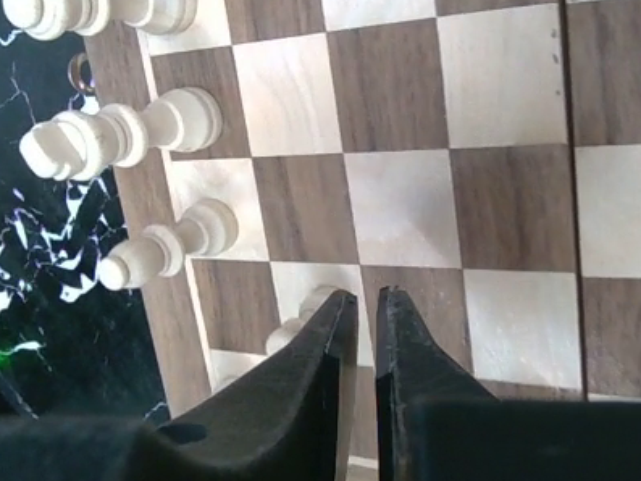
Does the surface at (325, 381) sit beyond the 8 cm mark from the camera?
Yes.
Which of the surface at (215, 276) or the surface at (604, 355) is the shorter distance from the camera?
Of the surface at (215, 276) and the surface at (604, 355), the shallower in depth is the surface at (604, 355).
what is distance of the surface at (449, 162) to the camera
The surface at (449, 162) has a depth from the camera of 16.7 cm.
